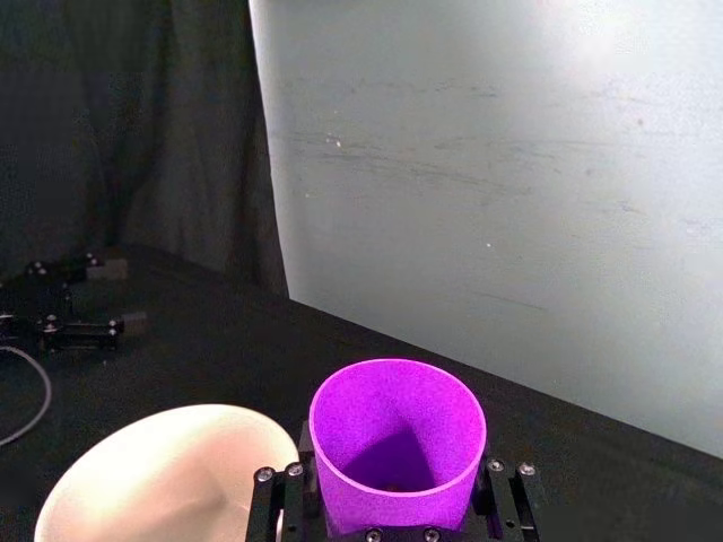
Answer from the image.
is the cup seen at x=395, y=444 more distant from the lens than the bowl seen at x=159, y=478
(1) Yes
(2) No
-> (2) No
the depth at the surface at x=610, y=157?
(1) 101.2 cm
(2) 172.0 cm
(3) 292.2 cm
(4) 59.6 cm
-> (4) 59.6 cm
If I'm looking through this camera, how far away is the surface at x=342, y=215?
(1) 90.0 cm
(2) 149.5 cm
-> (1) 90.0 cm
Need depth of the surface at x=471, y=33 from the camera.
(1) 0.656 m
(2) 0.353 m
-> (1) 0.656 m
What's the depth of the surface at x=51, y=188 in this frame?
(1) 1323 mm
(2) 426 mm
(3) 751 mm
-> (3) 751 mm
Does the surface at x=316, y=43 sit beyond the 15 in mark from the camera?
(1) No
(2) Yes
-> (2) Yes
